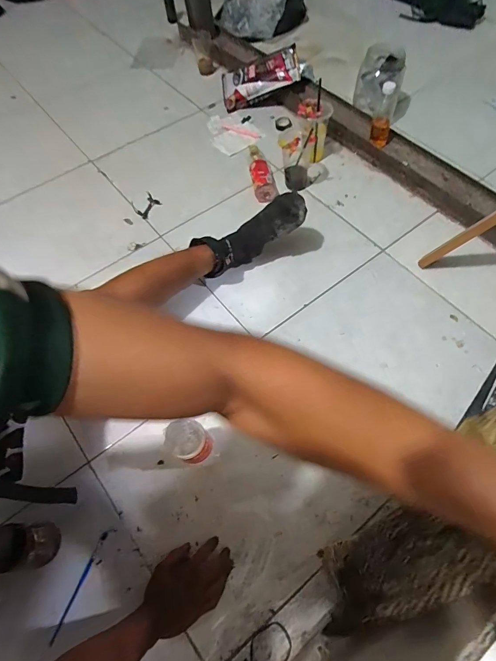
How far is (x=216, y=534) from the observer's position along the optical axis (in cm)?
56.6

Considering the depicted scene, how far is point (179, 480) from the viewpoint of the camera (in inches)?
24.37

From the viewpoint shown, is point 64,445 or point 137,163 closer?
point 64,445

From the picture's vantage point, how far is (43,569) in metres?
0.56

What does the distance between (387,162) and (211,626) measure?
45.60 inches

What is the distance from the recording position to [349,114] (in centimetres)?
104.7

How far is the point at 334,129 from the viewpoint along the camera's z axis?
1050 millimetres

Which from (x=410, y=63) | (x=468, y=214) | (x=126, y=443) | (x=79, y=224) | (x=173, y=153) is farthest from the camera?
(x=410, y=63)

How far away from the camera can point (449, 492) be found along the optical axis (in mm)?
180

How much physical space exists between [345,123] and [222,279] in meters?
0.63

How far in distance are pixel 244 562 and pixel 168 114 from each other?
4.463 ft

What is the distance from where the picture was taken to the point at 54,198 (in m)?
1.01

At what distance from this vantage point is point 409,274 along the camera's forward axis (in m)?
0.80

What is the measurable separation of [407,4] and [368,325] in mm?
1529

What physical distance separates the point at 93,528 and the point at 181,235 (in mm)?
758

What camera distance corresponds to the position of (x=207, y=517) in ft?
1.91

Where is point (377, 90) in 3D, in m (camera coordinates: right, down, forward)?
(0.393, -0.711, 1.058)

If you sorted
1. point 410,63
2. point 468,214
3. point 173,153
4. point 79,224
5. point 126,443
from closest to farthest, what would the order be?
point 126,443 < point 468,214 < point 79,224 < point 173,153 < point 410,63

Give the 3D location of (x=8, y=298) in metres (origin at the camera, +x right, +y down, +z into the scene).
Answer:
(-0.105, -0.013, 0.163)

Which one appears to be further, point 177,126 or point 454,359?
point 177,126

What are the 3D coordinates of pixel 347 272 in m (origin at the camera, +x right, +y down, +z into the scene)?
(0.250, -0.141, 0.846)

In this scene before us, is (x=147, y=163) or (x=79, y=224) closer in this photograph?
(x=79, y=224)

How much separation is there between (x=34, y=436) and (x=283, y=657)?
0.59 meters
